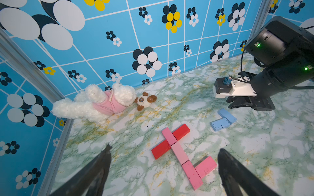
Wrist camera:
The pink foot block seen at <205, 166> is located 0.299 m from the end effector's fingertips.
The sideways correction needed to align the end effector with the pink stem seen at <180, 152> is 0.058 m to the right.
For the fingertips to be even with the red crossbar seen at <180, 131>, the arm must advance 0.239 m.
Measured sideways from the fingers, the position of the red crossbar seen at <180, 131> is 0.070 m to the right.
